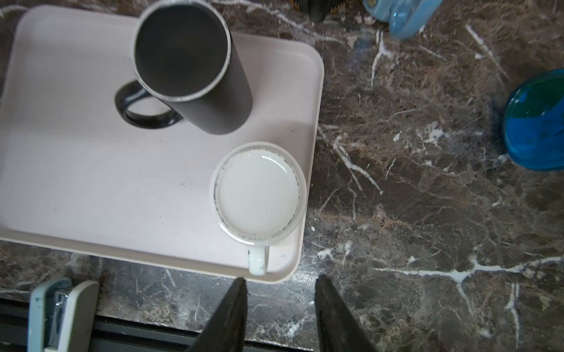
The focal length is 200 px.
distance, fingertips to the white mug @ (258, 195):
7.4 centimeters
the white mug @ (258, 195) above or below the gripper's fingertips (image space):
above
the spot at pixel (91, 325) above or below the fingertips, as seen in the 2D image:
below
